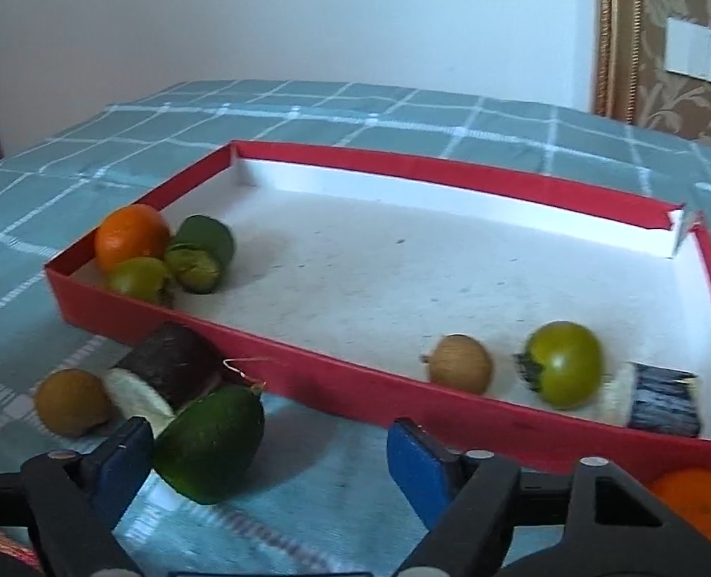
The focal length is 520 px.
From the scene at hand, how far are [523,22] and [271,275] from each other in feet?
2.449

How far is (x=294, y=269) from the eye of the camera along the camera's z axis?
0.914 ft

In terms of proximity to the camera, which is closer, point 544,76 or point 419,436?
point 419,436

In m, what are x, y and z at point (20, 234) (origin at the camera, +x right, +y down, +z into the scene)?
(-0.247, -0.043, 0.333)

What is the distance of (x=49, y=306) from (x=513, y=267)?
25.9 centimetres

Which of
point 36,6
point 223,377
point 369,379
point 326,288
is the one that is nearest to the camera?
point 369,379

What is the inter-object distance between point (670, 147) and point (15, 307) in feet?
2.048

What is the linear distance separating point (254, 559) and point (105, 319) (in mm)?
133

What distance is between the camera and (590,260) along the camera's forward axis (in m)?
0.289

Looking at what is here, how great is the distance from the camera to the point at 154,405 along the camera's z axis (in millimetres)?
173

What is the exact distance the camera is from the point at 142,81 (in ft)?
2.925

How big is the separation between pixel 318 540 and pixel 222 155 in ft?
0.917

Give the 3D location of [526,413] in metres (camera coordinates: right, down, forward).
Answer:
(0.055, 0.038, 0.156)

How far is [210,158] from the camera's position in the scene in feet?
1.129

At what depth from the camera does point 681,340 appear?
9.05 inches

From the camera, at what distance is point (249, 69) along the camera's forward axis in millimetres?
871

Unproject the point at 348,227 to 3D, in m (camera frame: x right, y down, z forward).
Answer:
(-0.004, -0.037, 0.317)

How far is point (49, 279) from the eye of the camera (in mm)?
225

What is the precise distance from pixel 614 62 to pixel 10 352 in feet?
2.786

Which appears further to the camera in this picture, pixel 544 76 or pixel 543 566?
pixel 544 76

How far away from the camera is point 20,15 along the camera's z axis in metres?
0.813

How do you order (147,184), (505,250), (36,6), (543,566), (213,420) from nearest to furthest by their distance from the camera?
(543,566) → (213,420) → (505,250) → (147,184) → (36,6)
